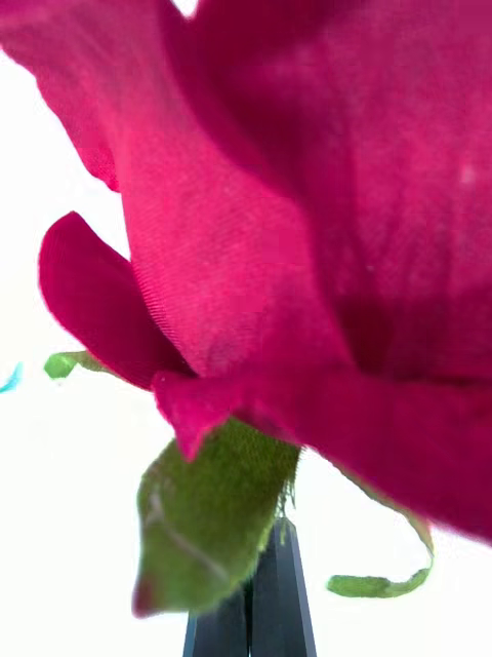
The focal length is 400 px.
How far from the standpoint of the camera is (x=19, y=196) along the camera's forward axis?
19.6cm

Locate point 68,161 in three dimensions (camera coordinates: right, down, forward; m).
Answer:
(-0.080, -0.078, 0.185)

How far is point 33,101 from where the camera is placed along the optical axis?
18.2cm

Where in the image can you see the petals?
(308, 205)

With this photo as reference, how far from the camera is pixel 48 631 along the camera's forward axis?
10.21 inches

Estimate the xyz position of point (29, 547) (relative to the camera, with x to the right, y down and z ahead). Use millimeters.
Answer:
(-131, 135, 246)

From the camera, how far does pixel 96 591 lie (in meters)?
0.241

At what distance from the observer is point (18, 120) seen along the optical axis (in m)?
0.187

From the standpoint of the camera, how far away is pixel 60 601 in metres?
0.250

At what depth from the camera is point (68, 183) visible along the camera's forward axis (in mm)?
187

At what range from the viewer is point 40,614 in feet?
0.844
